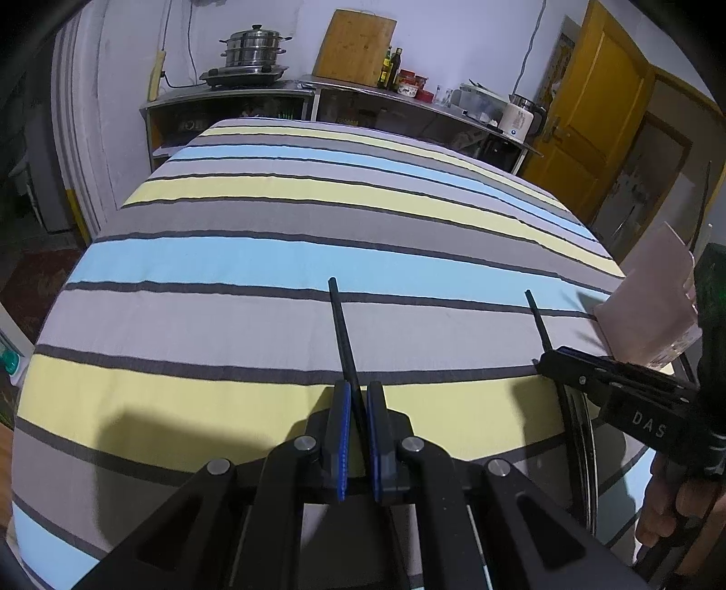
From the camera's point of view, how much farther is point (x=592, y=248) than point (x=292, y=470)?
[a] 502 mm
[b] 306 mm
[c] 825 mm
[d] 1356 mm
[b] 306 mm
Would point (x=449, y=94) be farther from the viewpoint than point (x=534, y=277)?
[a] No
[b] Yes
[b] Yes
Is point (x=482, y=175) less than 270 mm from the camera?
[a] Yes
[b] No
[b] No
I need the actual distance from point (x=592, y=248) to point (x=534, y=277), not the on-screen one.
[a] 311 mm
[b] 182 mm
[a] 311 mm
Depth to point (x=431, y=171), please.
[a] 340 mm
[b] 38 mm
[c] 164 mm
[d] 80 mm
[a] 340 mm
I want to know how far point (x=169, y=397) is from the camera.
[a] 41 mm
[b] 165 mm
[c] 104 mm
[d] 66 mm
[c] 104 mm
